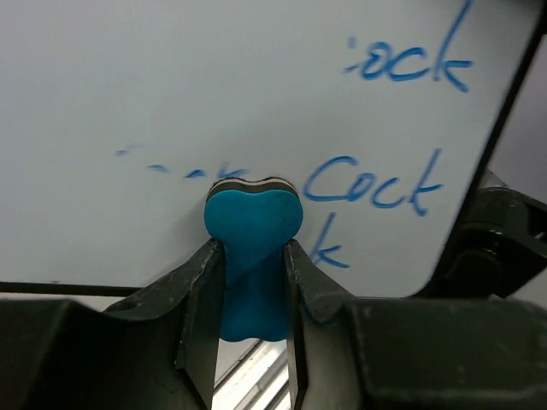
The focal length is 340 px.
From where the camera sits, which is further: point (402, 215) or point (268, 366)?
point (268, 366)

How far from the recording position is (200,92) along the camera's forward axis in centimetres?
12.7

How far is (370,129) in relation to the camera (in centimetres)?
14.3

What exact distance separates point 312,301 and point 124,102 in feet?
0.320

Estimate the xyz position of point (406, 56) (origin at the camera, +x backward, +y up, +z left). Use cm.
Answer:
(-13.2, 6.0, -5.5)

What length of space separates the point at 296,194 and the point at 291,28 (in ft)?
0.203

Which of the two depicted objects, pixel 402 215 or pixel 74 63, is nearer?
pixel 74 63

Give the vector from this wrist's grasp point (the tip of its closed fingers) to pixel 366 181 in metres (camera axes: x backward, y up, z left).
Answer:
(-0.001, 0.029, -0.050)

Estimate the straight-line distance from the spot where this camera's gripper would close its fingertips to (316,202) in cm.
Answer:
3.4

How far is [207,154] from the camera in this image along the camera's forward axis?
13.6 cm

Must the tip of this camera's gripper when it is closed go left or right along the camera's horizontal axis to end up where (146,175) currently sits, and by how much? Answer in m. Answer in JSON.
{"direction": "left", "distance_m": 0.043}

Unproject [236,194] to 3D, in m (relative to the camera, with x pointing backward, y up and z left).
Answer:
(-0.131, 0.005, 0.012)

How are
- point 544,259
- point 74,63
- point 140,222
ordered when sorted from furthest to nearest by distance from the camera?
point 544,259 > point 140,222 > point 74,63

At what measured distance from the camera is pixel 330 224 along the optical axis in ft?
0.509

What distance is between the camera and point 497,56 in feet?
0.440

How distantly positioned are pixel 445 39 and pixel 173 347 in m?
0.145

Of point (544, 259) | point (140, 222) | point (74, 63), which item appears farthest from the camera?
point (544, 259)

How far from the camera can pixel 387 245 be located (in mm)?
164

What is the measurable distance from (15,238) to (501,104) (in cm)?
21.1

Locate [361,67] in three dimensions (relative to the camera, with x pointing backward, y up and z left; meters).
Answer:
(-0.132, 0.056, -0.037)

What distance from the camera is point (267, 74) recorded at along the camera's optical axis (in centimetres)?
12.8

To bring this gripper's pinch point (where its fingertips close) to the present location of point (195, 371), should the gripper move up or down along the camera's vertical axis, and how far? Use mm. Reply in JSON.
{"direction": "down", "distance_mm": 22}

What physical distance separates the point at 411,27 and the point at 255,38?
0.061 m

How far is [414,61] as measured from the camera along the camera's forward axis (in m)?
0.133

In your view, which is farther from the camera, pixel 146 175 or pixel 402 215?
pixel 402 215

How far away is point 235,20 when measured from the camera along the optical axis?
4.65 inches

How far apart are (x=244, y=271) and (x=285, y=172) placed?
0.045 meters
